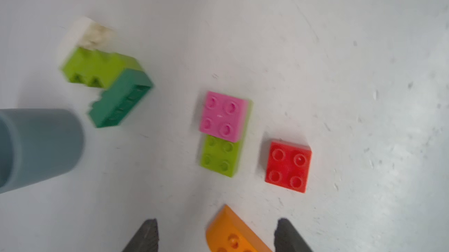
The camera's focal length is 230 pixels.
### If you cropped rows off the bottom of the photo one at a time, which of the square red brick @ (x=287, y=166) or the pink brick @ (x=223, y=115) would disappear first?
the square red brick

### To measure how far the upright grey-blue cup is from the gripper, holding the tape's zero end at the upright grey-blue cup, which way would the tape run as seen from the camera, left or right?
right

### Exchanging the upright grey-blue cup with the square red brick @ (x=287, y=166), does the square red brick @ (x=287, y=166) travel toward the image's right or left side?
left

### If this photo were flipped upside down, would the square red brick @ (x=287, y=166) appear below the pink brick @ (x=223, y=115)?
no

